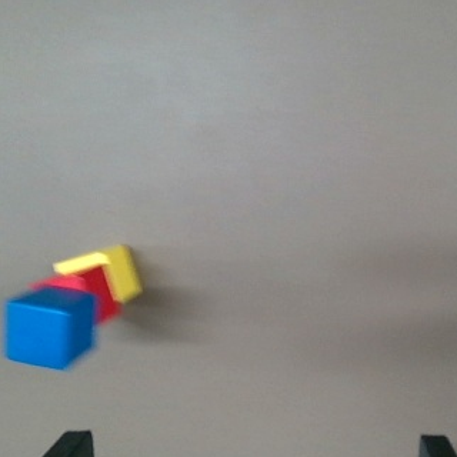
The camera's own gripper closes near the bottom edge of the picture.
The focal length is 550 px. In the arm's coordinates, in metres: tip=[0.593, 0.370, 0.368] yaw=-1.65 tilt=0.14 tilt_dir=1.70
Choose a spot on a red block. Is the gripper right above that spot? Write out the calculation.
Red block: at (90, 280)
Spot straight below the gripper: (336, 254)
Gap right in the picture ≈ -0.206 m
Gap up in the picture ≈ -0.011 m
Picture right, in the arm's axes = (cos(yaw), sin(yaw)) = (cos(-1.65), sin(-1.65)) = (-0.079, -0.997)
Picture up, in the arm's axes = (-sin(yaw), cos(yaw)) = (0.997, -0.079)
Move = gap right × picture right + gap up × picture up = -0.206 × (-0.079, -0.997) + (-0.011) × (0.997, -0.079) = (0.005, 0.206) m
New position = tip + move = (0.593, 0.370) + (0.005, 0.206) = (0.598, 0.576) m
Length of the move = √(0.005² + 0.206²) = 0.206 m
Lined up (within 0.02 m)? 0.206 ≥ 0.02, so no
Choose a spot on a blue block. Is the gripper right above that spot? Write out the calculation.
Blue block: at (49, 323)
Spot straight below the gripper: (336, 254)
Gap right in the picture ≈ -0.208 m
Gap up in the picture ≈ -0.032 m
Picture right, in the arm's axes = (cos(yaw), sin(yaw)) = (cos(-1.65), sin(-1.65)) = (-0.079, -0.997)
Picture up, in the arm's axes = (-sin(yaw), cos(yaw)) = (0.997, -0.079)
Move = gap right × picture right + gap up × picture up = -0.208 × (-0.079, -0.997) + (-0.032) × (0.997, -0.079) = (-0.015, 0.210) m
New position = tip + move = (0.593, 0.370) + (-0.015, 0.210) = (0.578, 0.580) m
Length of the move = √((-0.015)² + 0.210²) = 0.211 m
Lined up (within 0.02 m)? 0.211 ≥ 0.02, so no
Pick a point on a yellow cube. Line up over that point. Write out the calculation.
Yellow cube: at (116, 259)
Spot straight below the gripper: (336, 254)
Gap right in the picture ≈ -0.208 m
Gap up in the picture ≈ -0.003 m
Picture right, in the arm's axes = (cos(yaw), sin(yaw)) = (cos(-1.65), sin(-1.65)) = (-0.079, -0.997)
Picture up, in the arm's axes = (-sin(yaw), cos(yaw)) = (0.997, -0.079)
Move = gap right × picture right + gap up × picture up = -0.208 × (-0.079, -0.997) + (-0.003) × (0.997, -0.079) = (0.013, 0.208) m
New position = tip + move = (0.593, 0.370) + (0.013, 0.208) = (0.606, 0.578) m
Length of the move = √(0.013² + 0.208²) = 0.208 m
Already lined up (within 0.02 m)? 0.208 ≥ 0.02, so no
